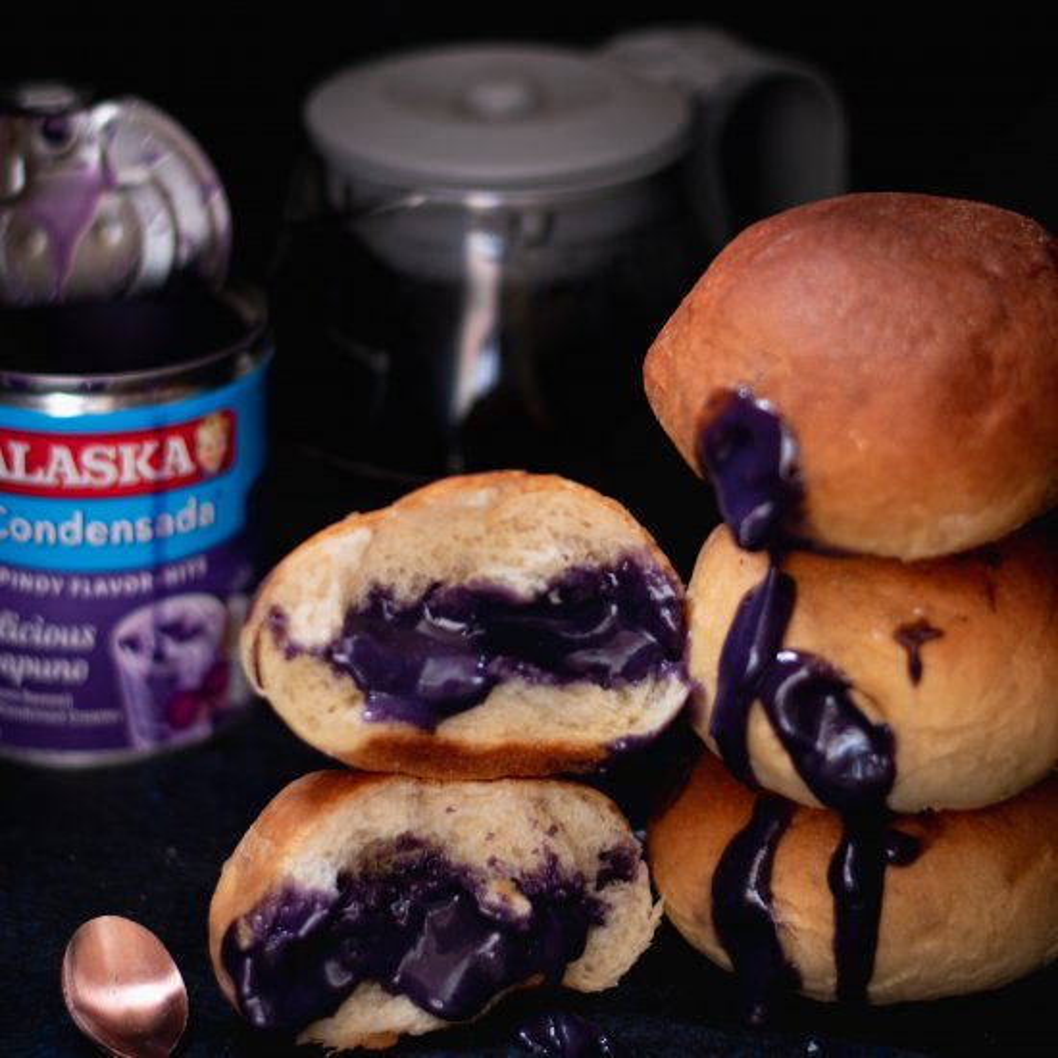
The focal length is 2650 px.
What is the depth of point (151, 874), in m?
0.621
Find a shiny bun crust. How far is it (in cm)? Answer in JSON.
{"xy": [460, 556], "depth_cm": 57.3}
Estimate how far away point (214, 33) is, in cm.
75.8
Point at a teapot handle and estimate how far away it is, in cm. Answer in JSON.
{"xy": [745, 124], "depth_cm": 74.8}
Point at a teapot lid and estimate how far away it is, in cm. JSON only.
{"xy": [497, 122], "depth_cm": 67.5}
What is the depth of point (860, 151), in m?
0.815
